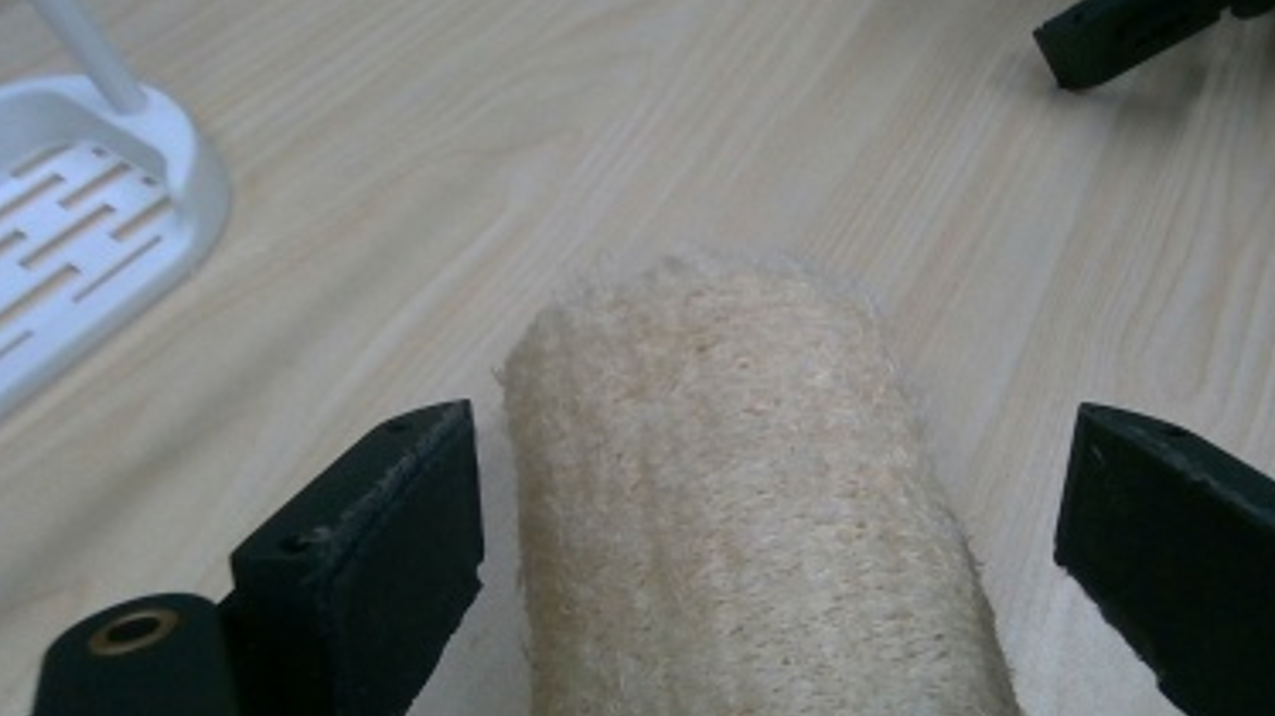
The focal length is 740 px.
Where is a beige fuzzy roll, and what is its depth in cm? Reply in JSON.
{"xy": [768, 659], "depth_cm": 7.5}
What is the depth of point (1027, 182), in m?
0.199
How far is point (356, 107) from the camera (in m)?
0.198
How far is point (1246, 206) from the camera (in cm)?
19.9
